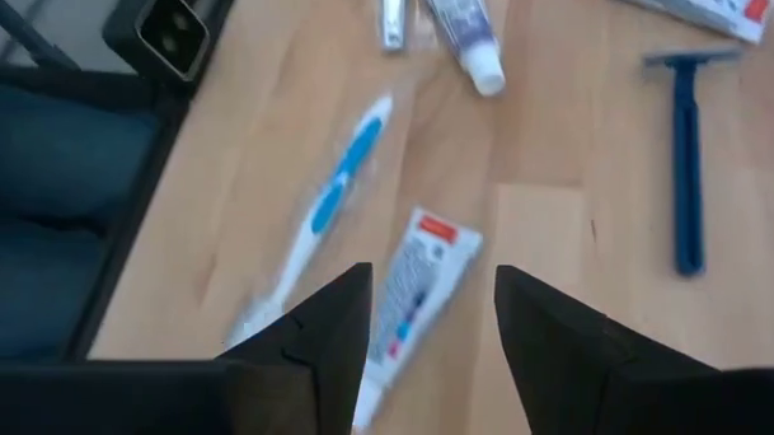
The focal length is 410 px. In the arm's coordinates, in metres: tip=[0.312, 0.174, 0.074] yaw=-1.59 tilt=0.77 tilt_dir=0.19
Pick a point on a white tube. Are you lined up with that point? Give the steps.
White tube: at (413, 289)
Where the gripper would land if it went straight down: (464, 321)
Error right in the picture ≈ -0.021 m
Error up in the picture ≈ 0.013 m
Picture right, in the arm's axes = (cos(yaw), sin(yaw)) = (cos(-1.59), sin(-1.59)) = (-0.019, -1.000)
Picture up, in the arm's axes = (-sin(yaw), cos(yaw)) = (1.000, -0.019)
Move = error right × picture right + error up × picture up = -0.021 × (-0.019, -1.000) + 0.013 × (1.000, -0.019) = (0.013, 0.021) m
Target = tip + move = (0.312, 0.174) + (0.013, 0.021) = (0.325, 0.195) m
Length of the move = √(0.013² + 0.021²) = 0.025 m
Lined up (within 0.02 m)? 0.025 ≥ 0.02, so no
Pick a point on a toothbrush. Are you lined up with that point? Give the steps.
Toothbrush: at (324, 219)
Where the gripper would land if it went straight down: (464, 321)
Error right in the picture ≈ -0.067 m
Error up in the picture ≈ 0.050 m
Picture right, in the arm's axes = (cos(yaw), sin(yaw)) = (cos(-1.59), sin(-1.59)) = (-0.019, -1.000)
Picture up, in the arm's axes = (-sin(yaw), cos(yaw)) = (1.000, -0.019)
Move = error right × picture right + error up × picture up = -0.067 × (-0.019, -1.000) + 0.050 × (1.000, -0.019) = (0.051, 0.066) m
Target = tip + move = (0.312, 0.174) + (0.051, 0.066) = (0.363, 0.240) m
Length of the move = √(0.051² + 0.066²) = 0.083 m
Lined up (within 0.02 m)? 0.083 ≥ 0.02, so no
